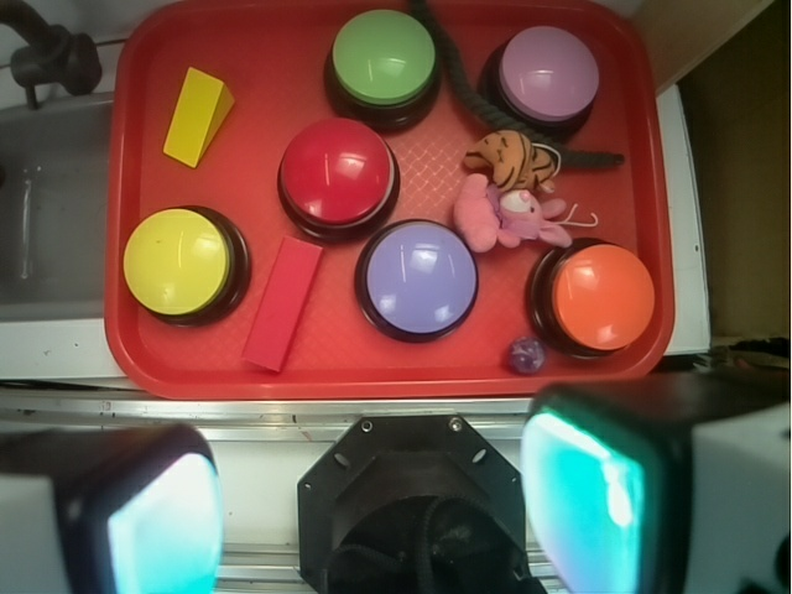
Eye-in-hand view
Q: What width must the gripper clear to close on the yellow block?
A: 34 millimetres.
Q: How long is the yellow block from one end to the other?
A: 65 millimetres.
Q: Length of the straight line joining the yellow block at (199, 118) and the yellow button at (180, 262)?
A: 110 millimetres.
